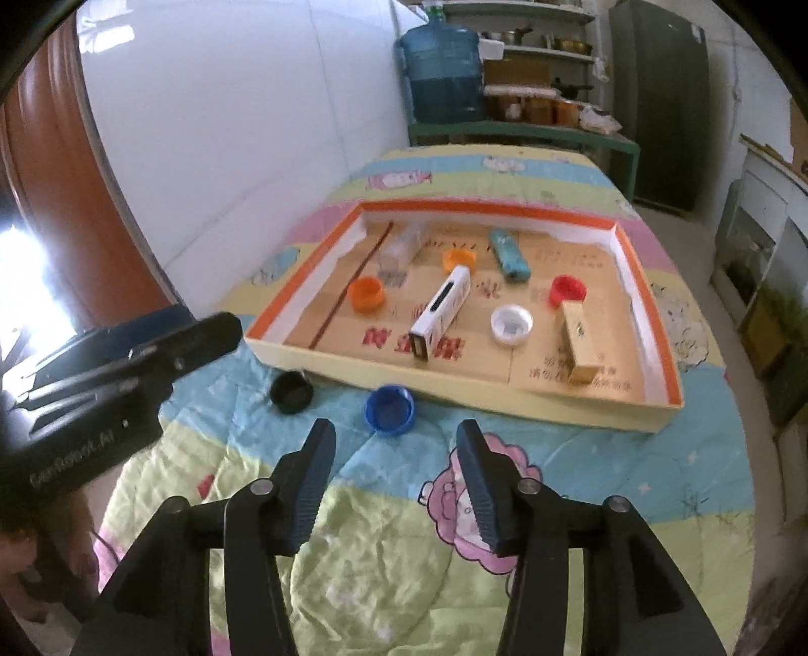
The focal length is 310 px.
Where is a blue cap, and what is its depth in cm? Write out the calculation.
Position in the image: (391, 406)
Endpoints: (389, 385), (389, 436)
Size in the image = 436 − 385 = 51 px
Real size ≈ 3.1 cm
Depth = focal length × real size / size in the image = 310 × 3.1 / 51 = 18.8 cm
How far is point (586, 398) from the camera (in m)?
0.143
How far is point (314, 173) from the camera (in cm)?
45.4
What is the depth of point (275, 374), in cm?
22.7
